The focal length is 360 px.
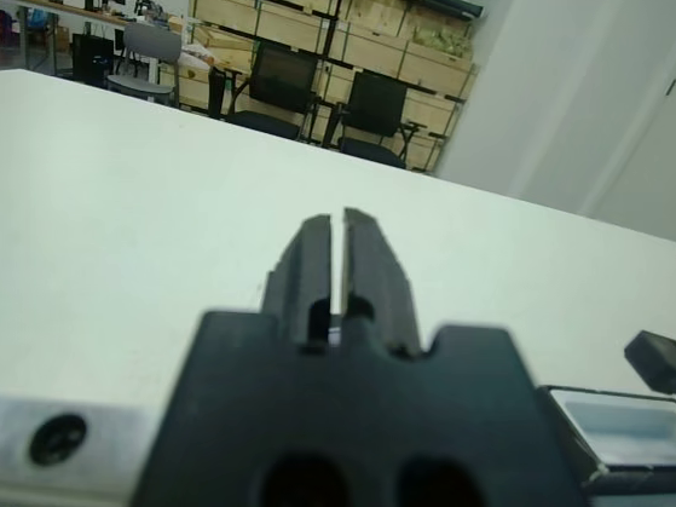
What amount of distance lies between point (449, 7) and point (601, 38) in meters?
1.001

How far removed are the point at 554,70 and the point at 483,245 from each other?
2.563 m

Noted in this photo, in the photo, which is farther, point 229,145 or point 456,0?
point 456,0

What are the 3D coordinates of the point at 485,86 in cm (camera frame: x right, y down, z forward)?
(102.2, -115.9, 248.5)

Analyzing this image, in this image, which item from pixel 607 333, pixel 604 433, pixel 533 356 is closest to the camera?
pixel 604 433

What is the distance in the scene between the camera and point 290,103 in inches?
93.82

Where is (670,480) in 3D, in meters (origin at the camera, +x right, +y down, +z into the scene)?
(0.166, 0.114, 0.174)

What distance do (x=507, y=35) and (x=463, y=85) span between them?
43.3cm

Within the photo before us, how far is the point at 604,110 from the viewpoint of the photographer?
231.8cm

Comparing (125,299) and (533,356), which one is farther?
(533,356)

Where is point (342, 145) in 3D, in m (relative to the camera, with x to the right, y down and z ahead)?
(0.029, -0.667, 2.204)

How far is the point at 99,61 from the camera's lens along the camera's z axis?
2741 millimetres

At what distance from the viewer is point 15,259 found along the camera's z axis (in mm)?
199

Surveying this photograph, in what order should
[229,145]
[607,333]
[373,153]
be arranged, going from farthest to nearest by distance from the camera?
[373,153] > [229,145] > [607,333]

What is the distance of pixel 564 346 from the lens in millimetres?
280

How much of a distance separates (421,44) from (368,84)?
2.162ft

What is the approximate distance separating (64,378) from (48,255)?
0.098 m

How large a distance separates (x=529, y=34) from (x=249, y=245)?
279.1 centimetres

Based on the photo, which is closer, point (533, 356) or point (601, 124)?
point (533, 356)

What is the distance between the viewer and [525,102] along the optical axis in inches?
96.33

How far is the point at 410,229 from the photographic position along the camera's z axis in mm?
409

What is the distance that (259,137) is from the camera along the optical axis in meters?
0.595

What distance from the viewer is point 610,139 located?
235.2 centimetres
